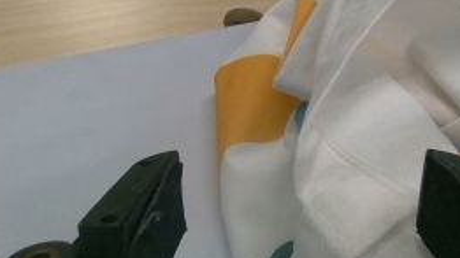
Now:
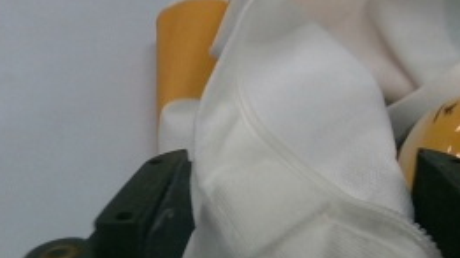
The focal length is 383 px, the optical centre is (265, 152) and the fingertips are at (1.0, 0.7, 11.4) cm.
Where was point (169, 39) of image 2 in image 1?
[228, 91]
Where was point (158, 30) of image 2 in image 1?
[217, 85]
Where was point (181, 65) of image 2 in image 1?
[240, 114]
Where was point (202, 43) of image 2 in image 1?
[258, 93]
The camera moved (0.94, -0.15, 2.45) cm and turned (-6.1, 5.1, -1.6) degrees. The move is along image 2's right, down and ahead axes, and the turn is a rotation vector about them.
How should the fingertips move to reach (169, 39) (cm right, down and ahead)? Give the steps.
Match in image 1: (228, 91)
Lens distortion: small
Without the rotation = (228, 91) rotated by (6.1, -5.1, 1.6) degrees = (194, 46)
Disparity in x = 194 − 169 = 25 px
Pixels from centre = 194 − 265 = -71 px
Depth = (focal length × move right − pixels from centre × move ahead) / disparity = (383 × 0.94 − (-71) × 2.45) / 25 = (360.02 − (-173.95)) / 25 = 533.97 / 25 = 21.4 cm
Right of the camera = (x − centre x) × depth / focal length = (169 − 265) × 21.4 / 383 = -5.4 cm
Down from the camera = (y − centre y) × depth / focal length = (39 − 152) × 21.4 / 383 = -6.3 cm
Offset = (right, down, depth) − fingertips = (-5.4, -6.3, 21.4) − (1.0, 0.7, 11.4) = (-6.4, -7.0, 10.0) cm
Between the fingers? no
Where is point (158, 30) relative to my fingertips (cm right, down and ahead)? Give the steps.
Match in image 1: (217, 85)
Lens distortion: small
Without the rotation = (217, 85) rotated by (6.1, -5.1, 1.6) degrees = (183, 39)
Disparity in x = 183 − 158 = 25 px
Pixels from centre = 183 − 265 = -82 px
Depth = (focal length × move right − pixels from centre × move ahead) / disparity = (383 × 0.94 − (-82) × 2.45) / 25 = (360.02 − (-200.9)) / 25 = 560.92 / 25 = 22.4 cm
Right of the camera = (x − centre x) × depth / focal length = (158 − 265) × 22.4 / 383 = -6.3 cm
Down from the camera = (y − centre y) × depth / focal length = (30 − 152) × 22.4 / 383 = -7.1 cm
Offset = (right, down, depth) − fingertips = (-6.3, -7.1, 22.4) − (1.0, 0.7, 11.4) = (-7.3, -7.8, 11.0) cm
Between the fingers? no
